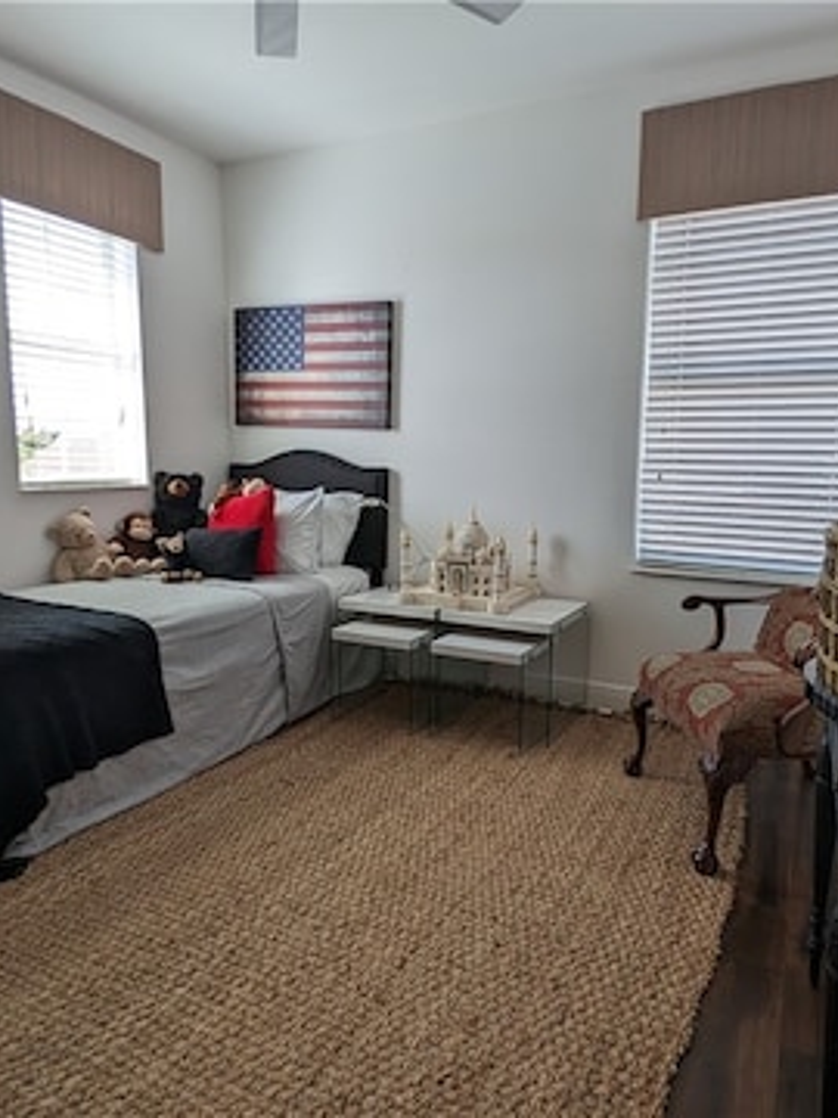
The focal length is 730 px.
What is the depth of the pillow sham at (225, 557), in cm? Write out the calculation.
Edges: (181, 552), (258, 555)
True size ≈ 36.2 cm
Size in the image = √((258 - 181)² + (555 - 552)²) = 77 px
Distance from the camera = focal length × true size / size in the image = 730 × 36.2 / 77 = 343.2 cm
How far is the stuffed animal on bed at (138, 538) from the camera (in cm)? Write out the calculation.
Edges: (128, 513), (148, 573)
True size ≈ 31.4 cm
Size in the image = √((148 - 128)² + (573 - 513)²) = 63 px
Distance from the camera = focal length × true size / size in the image = 730 × 31.4 / 63 = 363.8 cm
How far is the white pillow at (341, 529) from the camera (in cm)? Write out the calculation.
Edges: (345, 491), (330, 567)
True size ≈ 40.1 cm
Size in the image = √((345 - 330)² + (567 - 491)²) = 77 px
Distance from the camera = focal length × true size / size in the image = 730 × 40.1 / 77 = 380.2 cm
